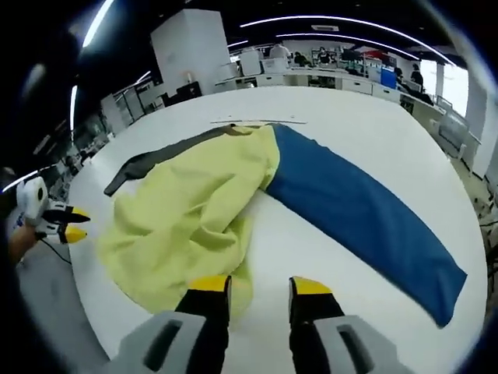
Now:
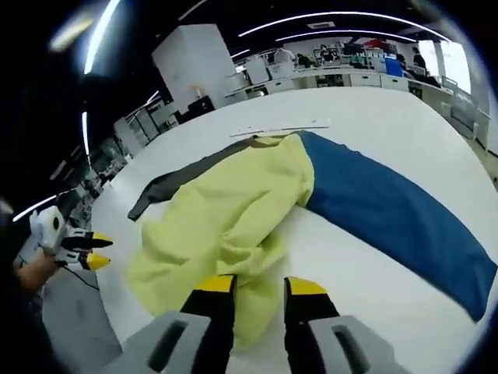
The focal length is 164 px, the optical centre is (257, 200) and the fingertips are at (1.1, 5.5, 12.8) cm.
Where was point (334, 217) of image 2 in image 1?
[291, 203]
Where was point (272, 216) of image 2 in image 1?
[238, 198]
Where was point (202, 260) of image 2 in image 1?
[171, 236]
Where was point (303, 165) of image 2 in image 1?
[270, 154]
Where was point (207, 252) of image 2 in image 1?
[176, 228]
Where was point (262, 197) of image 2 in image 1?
[229, 180]
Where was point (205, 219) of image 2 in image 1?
[176, 197]
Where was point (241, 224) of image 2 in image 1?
[210, 205]
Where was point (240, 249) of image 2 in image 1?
[208, 228]
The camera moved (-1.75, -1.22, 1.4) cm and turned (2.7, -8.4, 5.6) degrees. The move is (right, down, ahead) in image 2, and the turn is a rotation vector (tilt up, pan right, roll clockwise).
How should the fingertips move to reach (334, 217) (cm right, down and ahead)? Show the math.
In image 1: (291, 203)
Lens distortion: too large to triangulate
Estimated depth ≈ 16.5 cm
Right of the camera ≈ 8.5 cm
Down from the camera ≈ 1.8 cm
From the fingertips = (right, down, depth) − fingertips = (8.5, 1.8, 16.5) − (1.1, 5.5, 12.8) = (7.4, -3.7, 3.7) cm
If I closed now, would that point be between the fingertips? no
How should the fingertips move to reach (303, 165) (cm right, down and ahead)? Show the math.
In image 1: (270, 154)
Lens distortion: too large to triangulate
Estimated depth ≈ 23.3 cm
Right of the camera ≈ 6.8 cm
Down from the camera ≈ -5.2 cm
From the fingertips = (right, down, depth) − fingertips = (6.8, -5.2, 23.3) − (1.1, 5.5, 12.8) = (5.7, -10.7, 10.5) cm
If I closed now, would that point be between the fingertips? no
